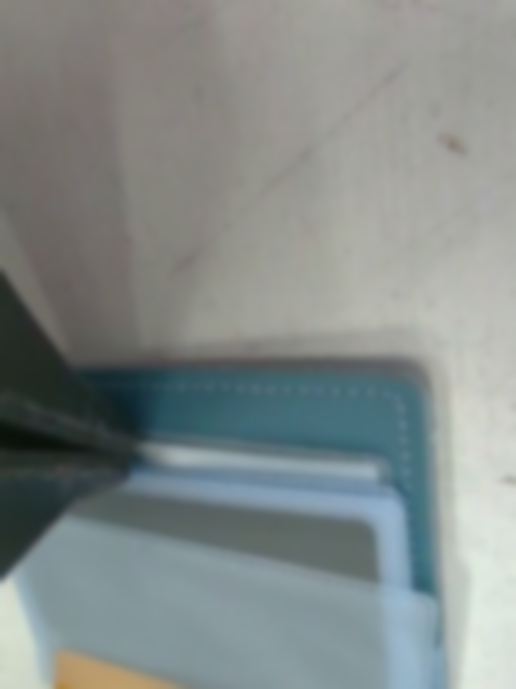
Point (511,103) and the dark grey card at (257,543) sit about 8.3 centimetres from each other.
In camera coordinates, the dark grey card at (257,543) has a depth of 14.1 centimetres.
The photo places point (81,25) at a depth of 12.2 centimetres.
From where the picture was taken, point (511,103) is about 10.7 centimetres away.
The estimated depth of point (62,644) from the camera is 17.2 centimetres.
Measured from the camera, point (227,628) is 15.1 centimetres away.
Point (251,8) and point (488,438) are 7.4 centimetres apart.
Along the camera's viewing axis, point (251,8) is 11.3 centimetres out.
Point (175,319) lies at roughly 13.7 centimetres from the camera.
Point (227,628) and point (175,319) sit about 6.6 centimetres from each other.
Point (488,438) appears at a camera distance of 12.6 centimetres.
